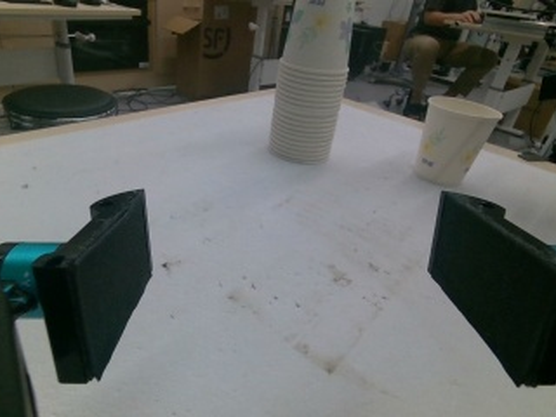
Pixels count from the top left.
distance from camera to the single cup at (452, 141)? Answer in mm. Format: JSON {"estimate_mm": 400}
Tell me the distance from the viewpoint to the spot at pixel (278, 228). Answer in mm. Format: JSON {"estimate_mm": 303}
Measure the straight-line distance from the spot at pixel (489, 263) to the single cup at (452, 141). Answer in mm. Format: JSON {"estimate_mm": 351}
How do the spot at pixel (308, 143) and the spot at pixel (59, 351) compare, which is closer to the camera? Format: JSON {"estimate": "spot at pixel (59, 351)"}
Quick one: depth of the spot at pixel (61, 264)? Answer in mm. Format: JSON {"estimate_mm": 63}
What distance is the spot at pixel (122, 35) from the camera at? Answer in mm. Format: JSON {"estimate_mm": 2497}
